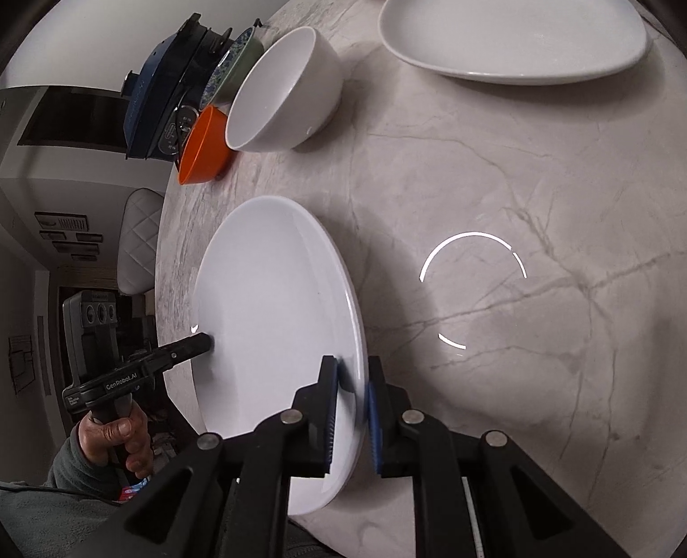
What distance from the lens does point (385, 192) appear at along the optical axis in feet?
0.471

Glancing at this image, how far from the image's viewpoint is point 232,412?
0.214 metres

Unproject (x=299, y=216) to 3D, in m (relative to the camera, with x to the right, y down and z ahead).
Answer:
(-0.023, -0.033, 0.141)

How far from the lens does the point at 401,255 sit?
0.134 m

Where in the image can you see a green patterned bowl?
(240,58)

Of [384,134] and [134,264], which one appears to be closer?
[384,134]

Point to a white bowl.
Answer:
[283, 91]

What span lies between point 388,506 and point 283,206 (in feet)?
0.620

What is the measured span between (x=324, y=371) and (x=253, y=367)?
4.62 inches

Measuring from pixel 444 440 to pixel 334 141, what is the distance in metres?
0.183

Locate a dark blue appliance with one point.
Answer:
[164, 87]

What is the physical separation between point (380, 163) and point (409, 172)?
0.021 meters

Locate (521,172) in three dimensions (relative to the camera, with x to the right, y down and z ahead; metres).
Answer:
(0.076, -0.047, 0.095)

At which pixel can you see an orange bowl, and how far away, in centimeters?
[204,146], 25.1 centimeters

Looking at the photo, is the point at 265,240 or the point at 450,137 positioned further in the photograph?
the point at 265,240

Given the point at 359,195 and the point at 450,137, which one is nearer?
the point at 450,137

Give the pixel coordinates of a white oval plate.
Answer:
(513, 33)

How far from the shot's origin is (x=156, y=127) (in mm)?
390

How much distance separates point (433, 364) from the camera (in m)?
0.118

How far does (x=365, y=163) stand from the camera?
0.508 feet

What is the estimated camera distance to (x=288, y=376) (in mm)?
167

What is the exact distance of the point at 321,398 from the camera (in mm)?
89
